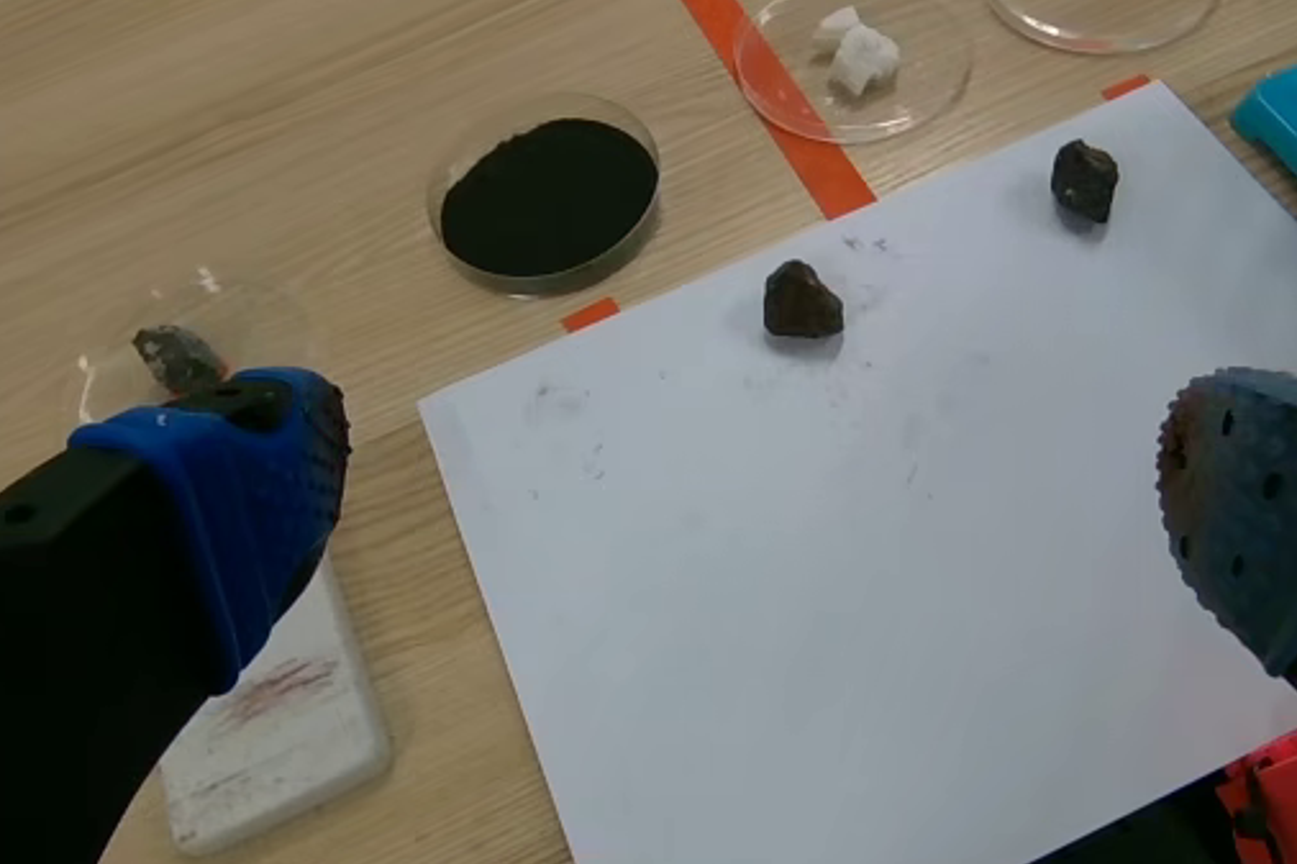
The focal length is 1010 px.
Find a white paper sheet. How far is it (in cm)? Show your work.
Position in the image: (852, 631)
Edge pixels: (841, 221), (1105, 822)
Apparent span = √((1105 - 841)² + (822 - 221)²) = 656 px
Physical span ≈ 21.1 cm
Distance from the camera = focal length · physical span / apparent span = 1010 · 21.1 / 656 = 32.5 cm
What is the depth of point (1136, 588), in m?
0.290
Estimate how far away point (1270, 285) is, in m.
0.331
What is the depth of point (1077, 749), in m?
0.272
